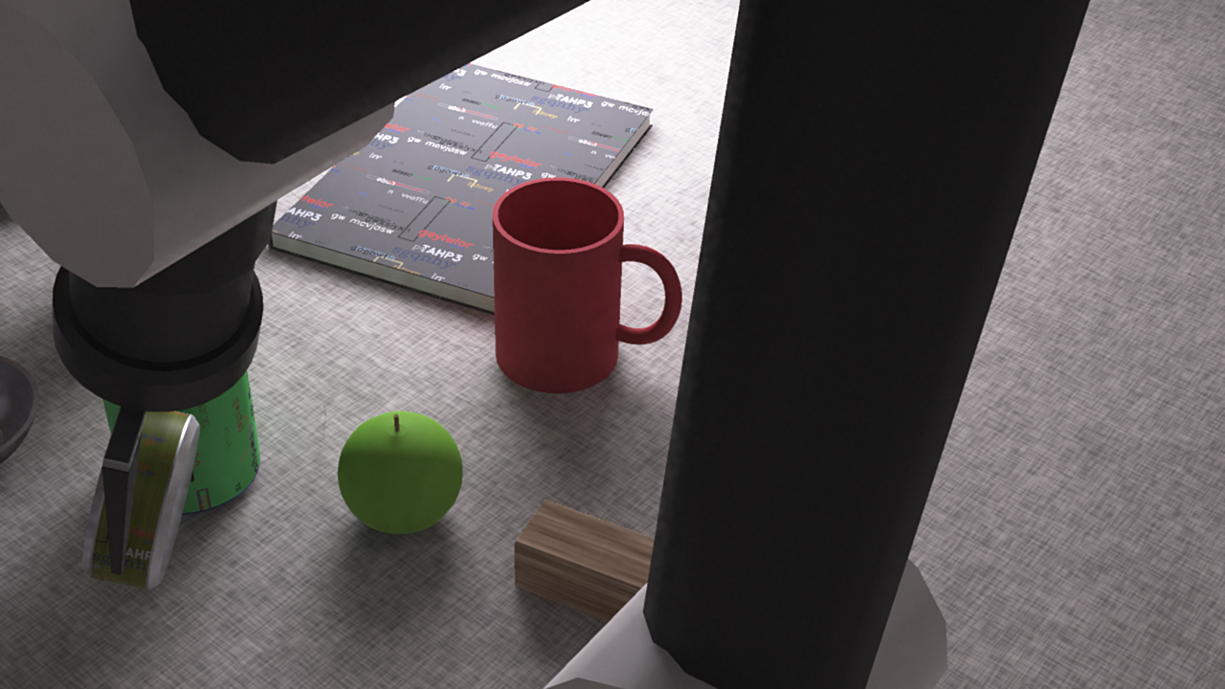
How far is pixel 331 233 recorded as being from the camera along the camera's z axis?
1.012 meters

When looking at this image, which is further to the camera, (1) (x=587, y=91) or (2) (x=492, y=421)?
(1) (x=587, y=91)

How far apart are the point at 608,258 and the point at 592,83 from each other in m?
0.351

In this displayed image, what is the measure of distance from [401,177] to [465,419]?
0.231 metres

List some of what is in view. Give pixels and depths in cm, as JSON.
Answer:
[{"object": "book", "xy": [454, 179], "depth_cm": 106.4}, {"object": "block", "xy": [581, 561], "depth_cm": 77.7}]

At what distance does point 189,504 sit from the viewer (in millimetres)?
830

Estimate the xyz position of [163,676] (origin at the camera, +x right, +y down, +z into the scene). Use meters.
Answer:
(-0.215, 0.159, 0.757)

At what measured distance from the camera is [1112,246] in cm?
105.2

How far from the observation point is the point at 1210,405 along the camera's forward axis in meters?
0.932

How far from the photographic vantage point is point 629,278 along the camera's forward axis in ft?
3.310

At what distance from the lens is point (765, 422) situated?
40.1 cm

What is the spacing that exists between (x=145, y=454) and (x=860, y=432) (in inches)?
16.67

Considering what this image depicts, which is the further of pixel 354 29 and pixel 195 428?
pixel 195 428

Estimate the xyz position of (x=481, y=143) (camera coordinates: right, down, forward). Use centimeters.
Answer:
(-9.1, -14.0, 109.9)

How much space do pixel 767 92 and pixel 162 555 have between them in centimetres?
46.8

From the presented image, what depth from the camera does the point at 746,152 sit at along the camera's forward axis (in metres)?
0.364

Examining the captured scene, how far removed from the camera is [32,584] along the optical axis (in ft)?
2.621

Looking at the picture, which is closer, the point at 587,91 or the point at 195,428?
the point at 195,428
